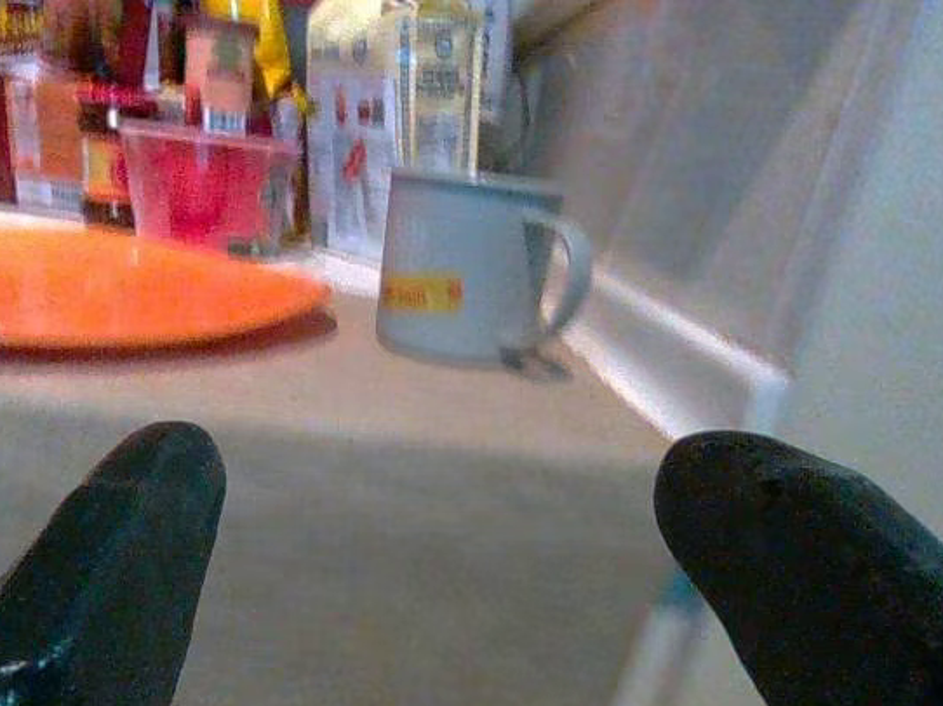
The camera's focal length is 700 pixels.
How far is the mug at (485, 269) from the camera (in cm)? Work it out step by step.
Actual span ~ 9.4 cm
Edges: (384, 260), (590, 279)
Apparent span = sqrt((590 - 384)**2 + (279 - 260)**2) = 207 px
Distance from the camera = focal length * actual span / apparent span = 700 * 9.4 / 207 = 31.8 cm
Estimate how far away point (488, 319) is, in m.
0.310
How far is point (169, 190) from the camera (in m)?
0.481
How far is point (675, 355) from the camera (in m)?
0.289
